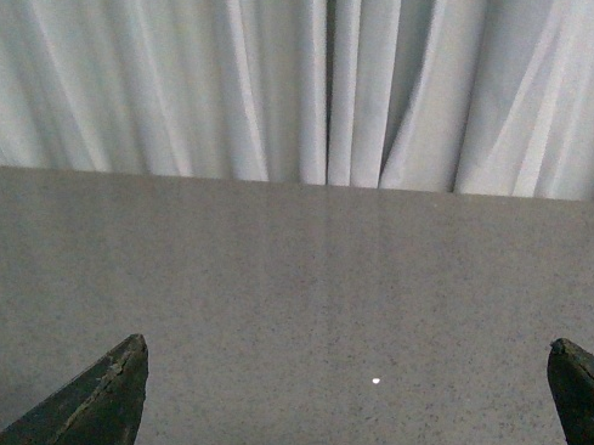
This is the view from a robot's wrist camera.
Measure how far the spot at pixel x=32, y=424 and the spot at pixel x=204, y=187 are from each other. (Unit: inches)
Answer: Best guess: 24.6 inches.
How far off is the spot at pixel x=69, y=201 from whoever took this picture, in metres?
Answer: 0.659 metres or so.
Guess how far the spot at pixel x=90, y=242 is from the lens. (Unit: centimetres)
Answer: The spot at pixel x=90, y=242 sits about 56.4 centimetres away.
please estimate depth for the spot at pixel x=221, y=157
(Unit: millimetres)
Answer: Close to 718 millimetres.
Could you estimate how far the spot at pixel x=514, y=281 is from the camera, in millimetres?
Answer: Looks like 469 millimetres.
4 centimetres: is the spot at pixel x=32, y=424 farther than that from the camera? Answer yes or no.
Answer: Yes
